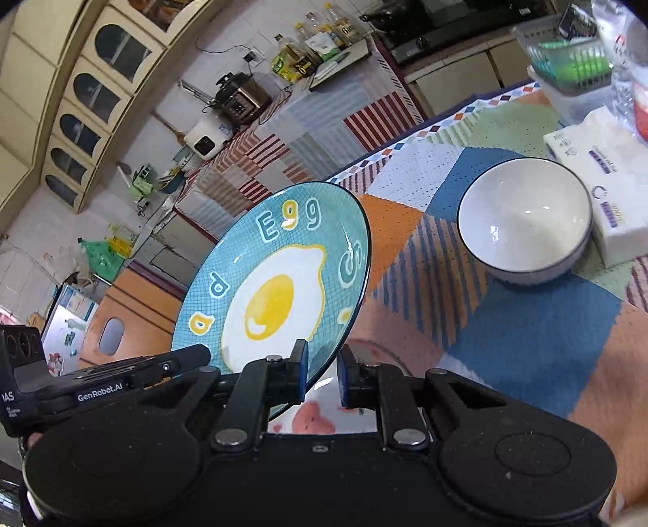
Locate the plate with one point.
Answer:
(280, 284)

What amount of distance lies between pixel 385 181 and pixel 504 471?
423mm

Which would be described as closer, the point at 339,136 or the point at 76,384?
the point at 76,384

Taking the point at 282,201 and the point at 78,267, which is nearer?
the point at 282,201

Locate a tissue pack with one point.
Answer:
(600, 183)

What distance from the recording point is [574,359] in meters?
0.16

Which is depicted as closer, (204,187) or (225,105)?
(225,105)

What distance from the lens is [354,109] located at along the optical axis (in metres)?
1.03

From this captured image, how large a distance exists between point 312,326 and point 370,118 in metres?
1.12

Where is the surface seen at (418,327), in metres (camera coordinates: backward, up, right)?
(-0.272, -0.043, 0.094)

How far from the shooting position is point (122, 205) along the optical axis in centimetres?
209.2

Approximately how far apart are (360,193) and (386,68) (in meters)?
0.78

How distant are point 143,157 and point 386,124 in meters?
1.65

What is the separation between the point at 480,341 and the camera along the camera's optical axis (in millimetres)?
224

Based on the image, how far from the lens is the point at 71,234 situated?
1.80 m

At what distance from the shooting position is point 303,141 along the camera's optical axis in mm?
1182

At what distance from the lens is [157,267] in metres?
2.13

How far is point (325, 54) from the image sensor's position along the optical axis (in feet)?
3.59

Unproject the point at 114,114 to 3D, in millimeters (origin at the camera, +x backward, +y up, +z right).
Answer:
(-1187, 911, -1111)

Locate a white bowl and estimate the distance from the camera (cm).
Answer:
[523, 219], 21.5 cm

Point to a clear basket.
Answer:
(567, 61)
